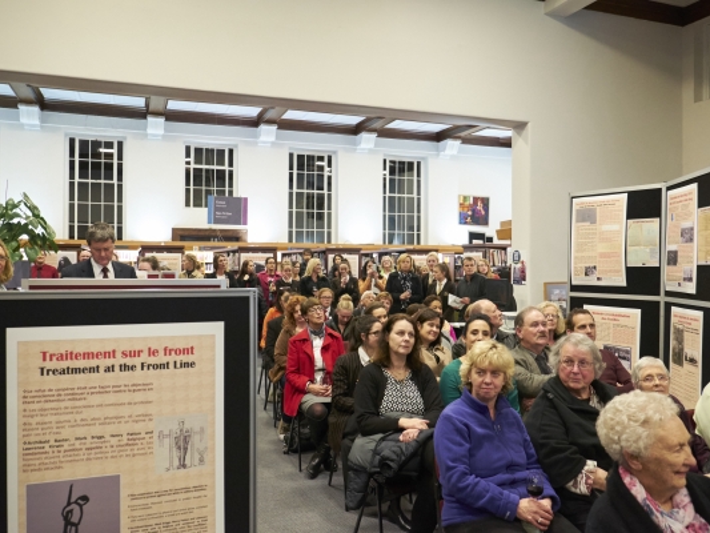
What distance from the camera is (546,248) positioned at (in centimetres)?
675

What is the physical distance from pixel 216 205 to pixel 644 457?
10751 mm

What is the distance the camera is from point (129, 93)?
569cm

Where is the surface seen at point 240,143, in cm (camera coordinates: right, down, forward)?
(-278, -300, 1529)

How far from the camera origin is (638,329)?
4839 mm

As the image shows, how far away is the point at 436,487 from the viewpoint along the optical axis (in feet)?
9.91

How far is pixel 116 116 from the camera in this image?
14.3 m

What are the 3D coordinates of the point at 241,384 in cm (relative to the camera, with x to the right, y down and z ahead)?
(-23, 24, 129)

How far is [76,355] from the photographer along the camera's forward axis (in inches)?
46.3

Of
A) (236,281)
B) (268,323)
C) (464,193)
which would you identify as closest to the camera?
(268,323)

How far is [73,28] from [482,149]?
13.7 m

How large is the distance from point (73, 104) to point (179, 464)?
47.2ft

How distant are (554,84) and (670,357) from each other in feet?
11.7

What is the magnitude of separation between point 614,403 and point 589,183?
5.42 metres

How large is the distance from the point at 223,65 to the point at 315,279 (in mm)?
3771

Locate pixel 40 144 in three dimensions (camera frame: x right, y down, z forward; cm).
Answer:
(-698, -271, 1407)

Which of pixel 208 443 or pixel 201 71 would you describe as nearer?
pixel 208 443

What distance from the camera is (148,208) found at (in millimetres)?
14773

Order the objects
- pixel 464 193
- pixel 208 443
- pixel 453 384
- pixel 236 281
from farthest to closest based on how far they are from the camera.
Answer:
pixel 464 193, pixel 236 281, pixel 453 384, pixel 208 443

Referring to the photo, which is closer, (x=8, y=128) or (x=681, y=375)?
(x=681, y=375)

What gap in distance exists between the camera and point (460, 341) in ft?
14.0

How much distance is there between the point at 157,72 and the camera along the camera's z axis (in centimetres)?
538

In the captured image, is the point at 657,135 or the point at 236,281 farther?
the point at 236,281
